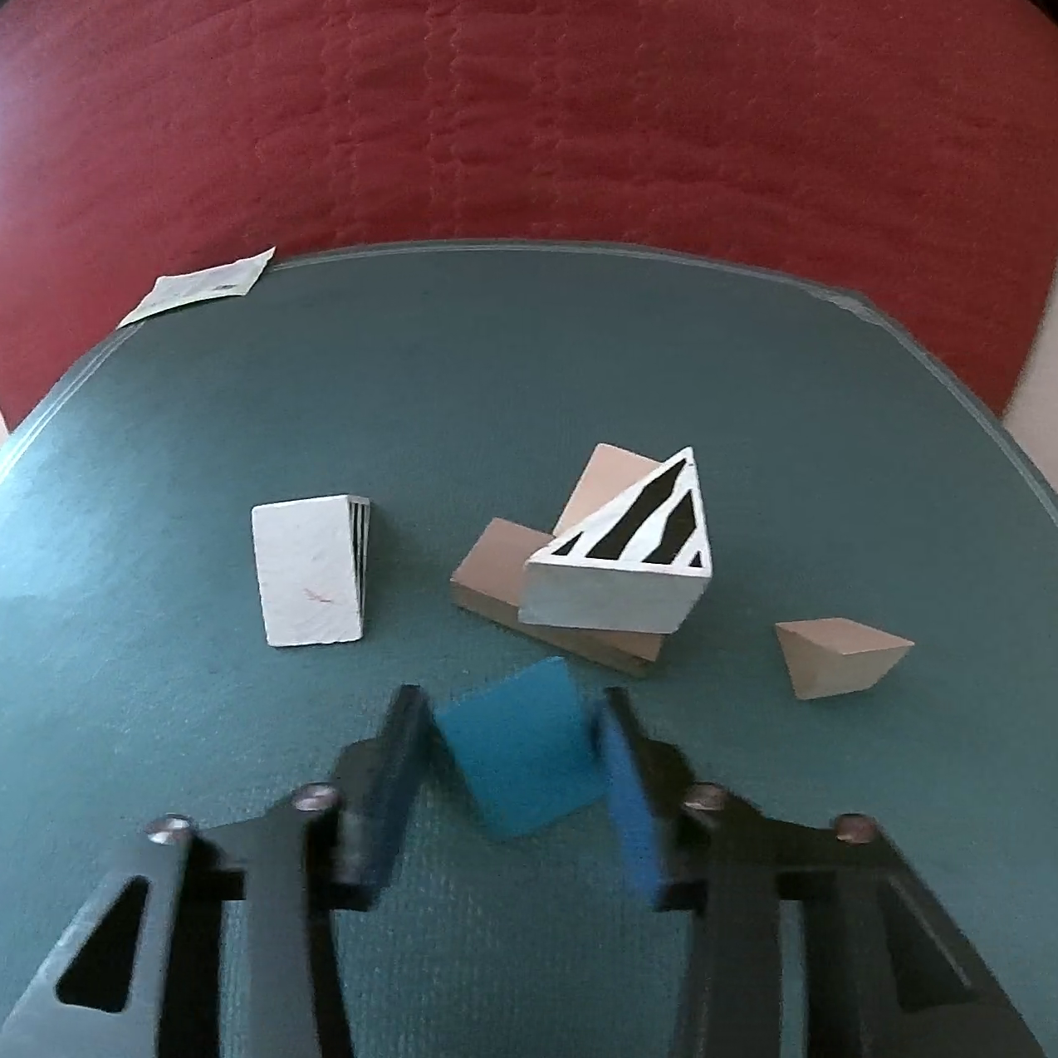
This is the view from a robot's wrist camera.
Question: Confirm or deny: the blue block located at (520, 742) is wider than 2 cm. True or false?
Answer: True.

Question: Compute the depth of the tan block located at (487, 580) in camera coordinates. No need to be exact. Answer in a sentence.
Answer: In camera coordinates, the tan block located at (487, 580) has a depth of 6 in.

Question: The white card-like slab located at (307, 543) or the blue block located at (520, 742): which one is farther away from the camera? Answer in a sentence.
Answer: Between the white card-like slab located at (307, 543) and the blue block located at (520, 742), the greater distance from the camera belongs to the white card-like slab.

